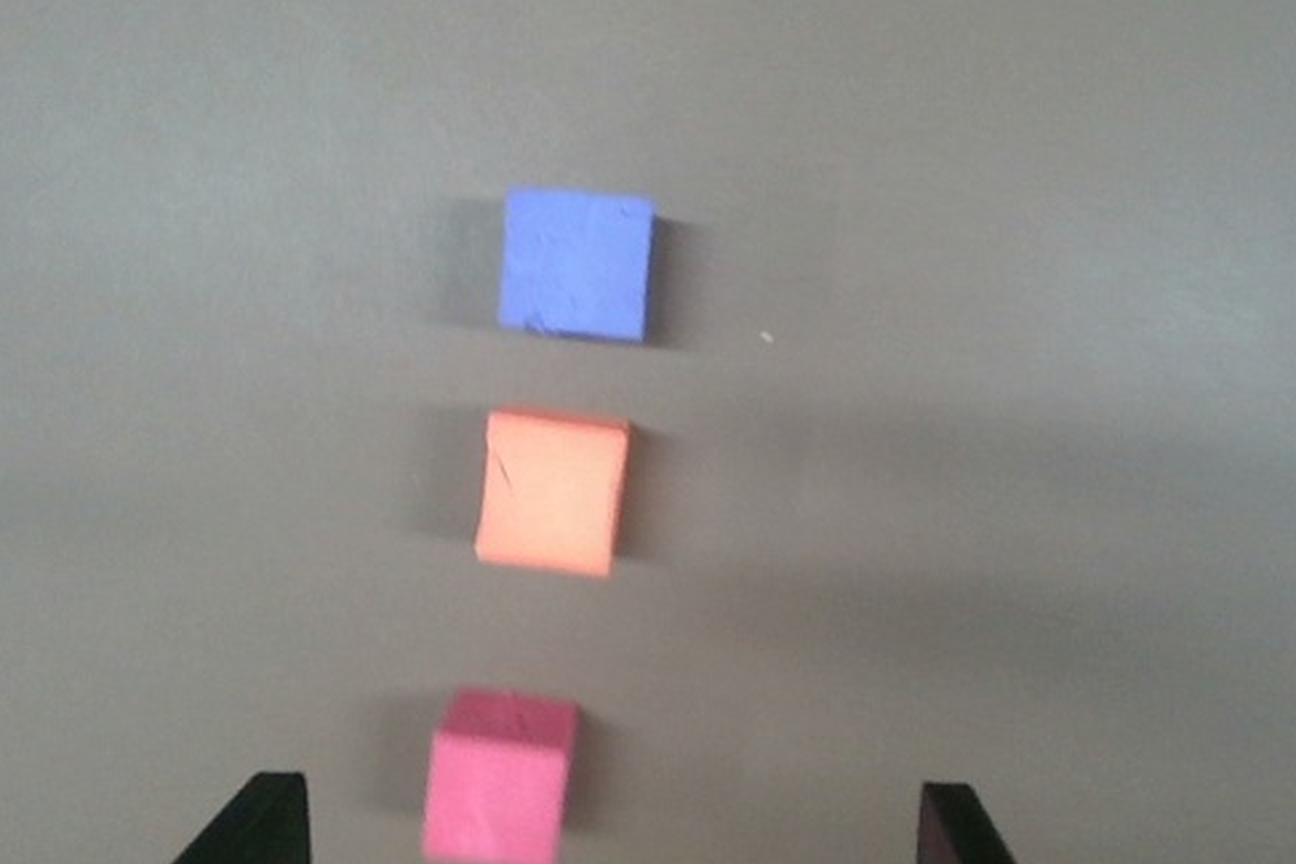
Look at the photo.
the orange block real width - 6cm
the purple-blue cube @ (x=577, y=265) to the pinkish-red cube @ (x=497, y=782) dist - 23cm
